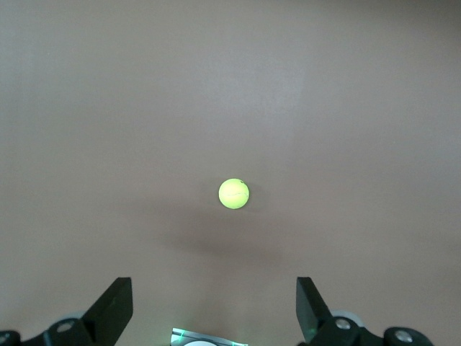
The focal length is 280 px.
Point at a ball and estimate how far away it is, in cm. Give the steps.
Location: (235, 194)
Edges: (218, 193), (249, 193)
Apparent span = 249 − 218 = 31 px
Actual span ≈ 6.7 cm
Distance from the camera = focal length × actual span / apparent span = 280 × 6.7 / 31 = 60.5 cm
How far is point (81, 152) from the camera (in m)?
0.649
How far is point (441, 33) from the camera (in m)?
0.572
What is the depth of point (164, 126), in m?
0.630
